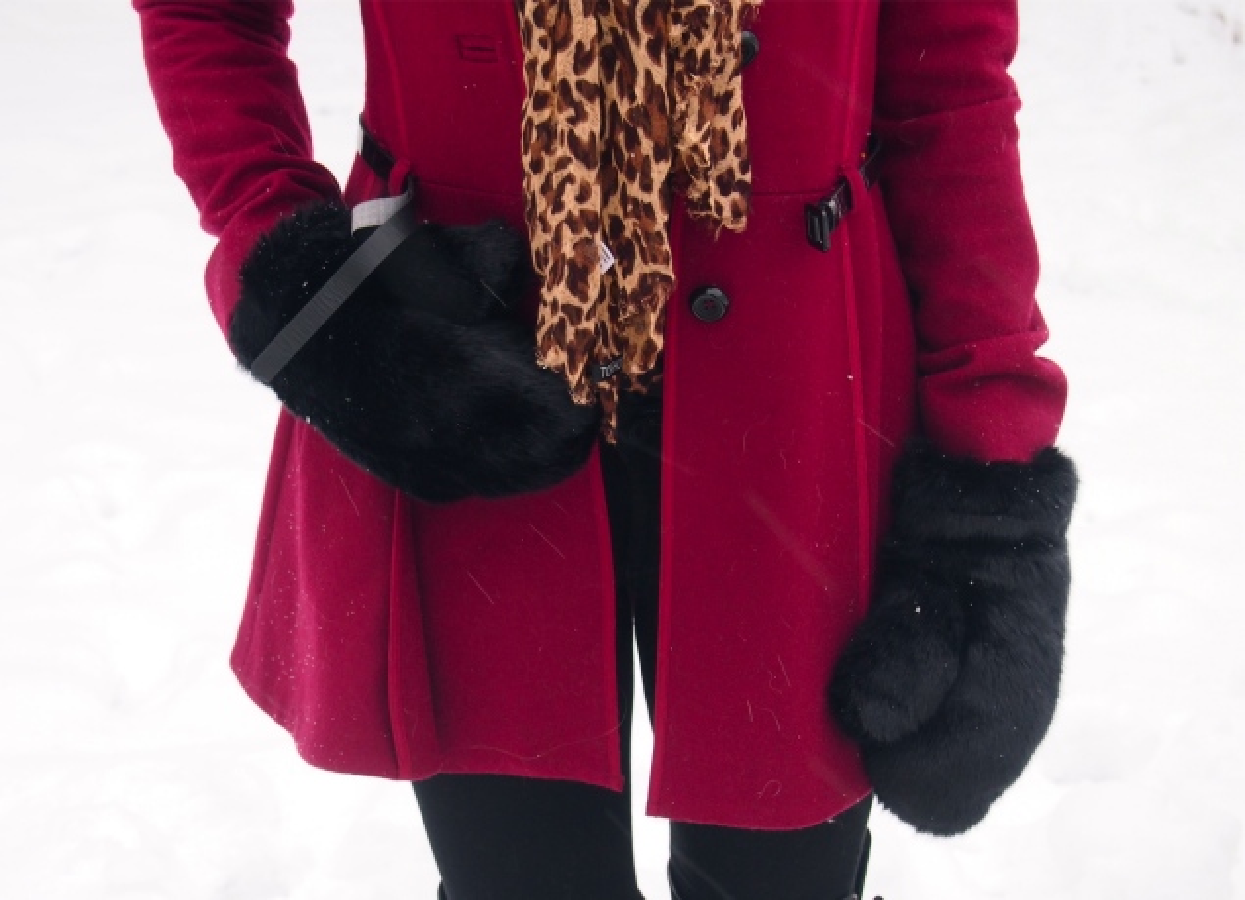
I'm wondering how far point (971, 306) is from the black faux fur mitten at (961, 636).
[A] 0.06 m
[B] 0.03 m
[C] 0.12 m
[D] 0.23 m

D

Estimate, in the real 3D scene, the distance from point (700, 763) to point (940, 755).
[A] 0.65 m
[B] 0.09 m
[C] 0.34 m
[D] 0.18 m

D

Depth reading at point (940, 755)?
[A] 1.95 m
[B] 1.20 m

B

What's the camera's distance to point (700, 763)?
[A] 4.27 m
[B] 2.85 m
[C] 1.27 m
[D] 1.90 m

C

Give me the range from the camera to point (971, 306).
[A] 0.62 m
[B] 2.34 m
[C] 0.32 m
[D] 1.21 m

D

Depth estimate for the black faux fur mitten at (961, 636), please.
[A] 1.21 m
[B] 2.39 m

A

